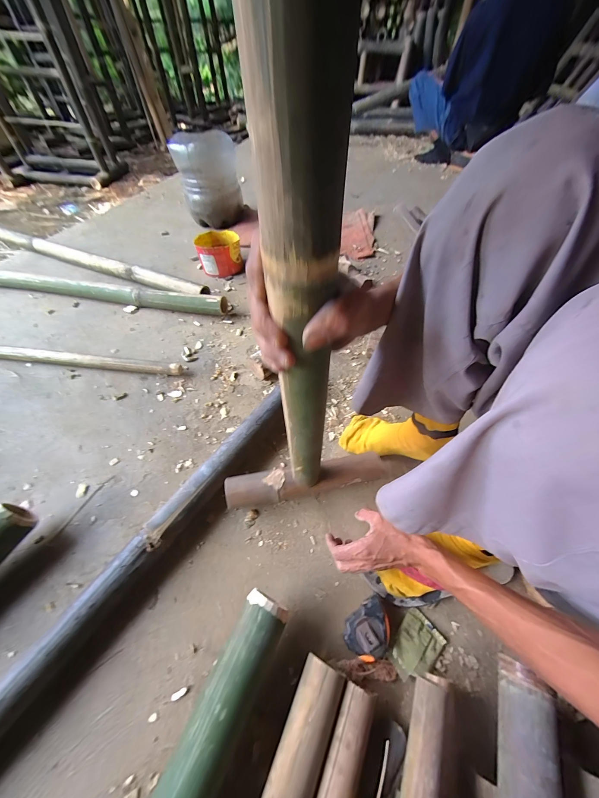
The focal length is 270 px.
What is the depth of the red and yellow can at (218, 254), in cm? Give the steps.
Edges: (197, 254), (241, 254)
Physical size ≈ 15.9 cm
Size in pixels = 241 − 197 = 44 px
Depth = focal length × physical size / size in pixels = 270 × 15.9 / 44 = 97.6 cm
